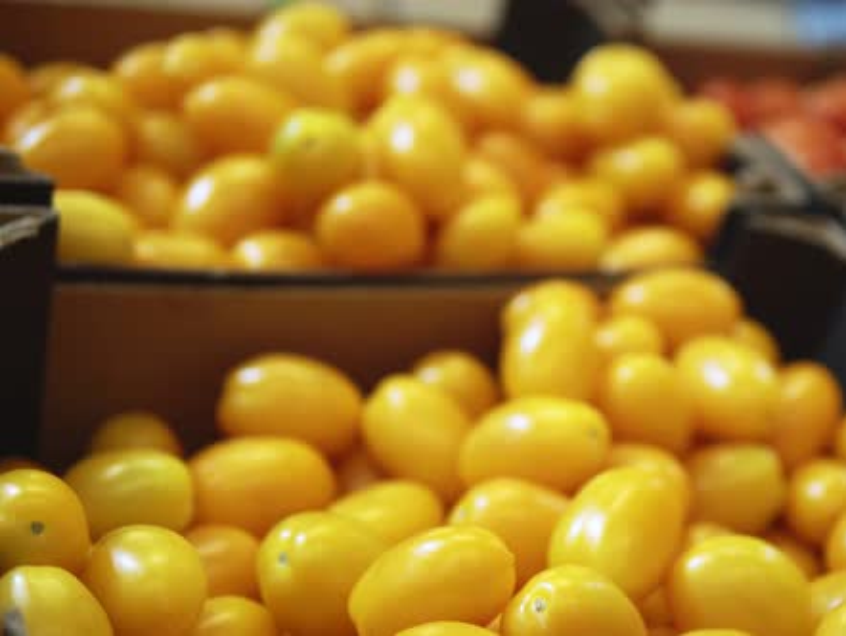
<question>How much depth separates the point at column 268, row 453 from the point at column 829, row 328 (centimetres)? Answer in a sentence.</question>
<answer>The point at column 829, row 328 is 13.6 cm farther back.</answer>
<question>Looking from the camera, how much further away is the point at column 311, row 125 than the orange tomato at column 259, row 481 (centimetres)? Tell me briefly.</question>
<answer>by 8.4 cm</answer>
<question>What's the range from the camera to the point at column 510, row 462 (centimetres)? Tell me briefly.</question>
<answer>Looks like 49.9 cm.</answer>
